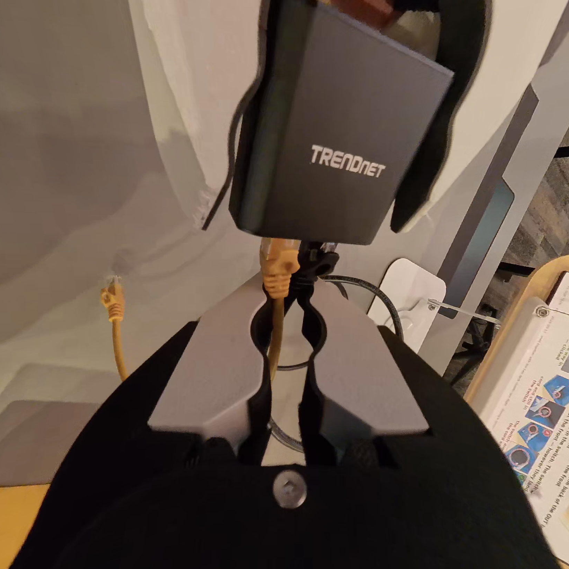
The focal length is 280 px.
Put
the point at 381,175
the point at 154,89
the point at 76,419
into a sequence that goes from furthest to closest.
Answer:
the point at 76,419, the point at 381,175, the point at 154,89

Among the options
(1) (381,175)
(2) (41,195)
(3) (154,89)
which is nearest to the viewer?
(3) (154,89)

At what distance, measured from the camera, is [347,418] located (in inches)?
2.56

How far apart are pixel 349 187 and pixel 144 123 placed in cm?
22.3

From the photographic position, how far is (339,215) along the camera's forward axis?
88mm

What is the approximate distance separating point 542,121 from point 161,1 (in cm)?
69.4

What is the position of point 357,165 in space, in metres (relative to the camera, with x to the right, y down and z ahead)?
(0.021, -0.033, 0.080)

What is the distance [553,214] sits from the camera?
6.864 feet

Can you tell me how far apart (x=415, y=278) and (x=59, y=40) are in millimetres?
467

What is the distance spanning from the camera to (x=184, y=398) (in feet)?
0.226

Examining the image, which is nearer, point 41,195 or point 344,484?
point 344,484

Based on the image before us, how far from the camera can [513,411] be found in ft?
0.964

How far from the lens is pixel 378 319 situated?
43.1 centimetres

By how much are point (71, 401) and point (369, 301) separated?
1.218ft

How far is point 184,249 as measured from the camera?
272mm

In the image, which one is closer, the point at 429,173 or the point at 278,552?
the point at 278,552

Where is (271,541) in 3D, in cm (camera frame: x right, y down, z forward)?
(-0.2, 4.0, 4.2)

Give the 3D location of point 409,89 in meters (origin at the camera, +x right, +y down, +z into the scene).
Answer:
(0.032, -0.049, 0.072)

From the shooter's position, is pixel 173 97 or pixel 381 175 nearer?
pixel 173 97

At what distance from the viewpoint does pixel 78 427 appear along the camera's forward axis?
10.52 inches

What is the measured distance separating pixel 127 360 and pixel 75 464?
0.248m

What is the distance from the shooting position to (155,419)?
0.064m

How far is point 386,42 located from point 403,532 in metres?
0.096
